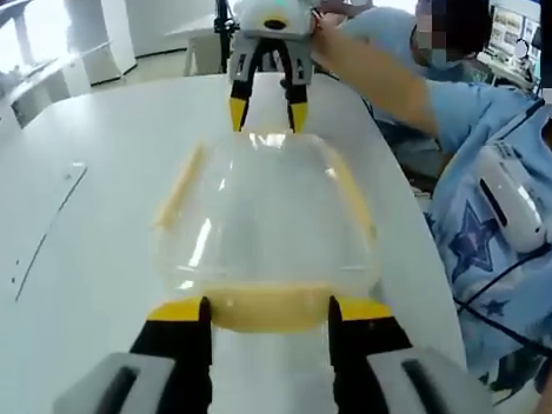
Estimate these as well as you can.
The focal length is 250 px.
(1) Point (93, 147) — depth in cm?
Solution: 42 centimeters
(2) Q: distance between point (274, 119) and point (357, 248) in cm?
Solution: 33 centimeters
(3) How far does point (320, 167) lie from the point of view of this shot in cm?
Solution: 28 centimeters
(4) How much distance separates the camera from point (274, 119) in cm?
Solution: 46 centimeters
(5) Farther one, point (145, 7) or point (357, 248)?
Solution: point (145, 7)
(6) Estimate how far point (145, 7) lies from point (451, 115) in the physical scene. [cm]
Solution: 502 centimeters
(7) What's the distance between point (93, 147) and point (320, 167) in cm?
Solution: 47 centimeters
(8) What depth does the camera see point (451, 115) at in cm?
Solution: 35 centimeters
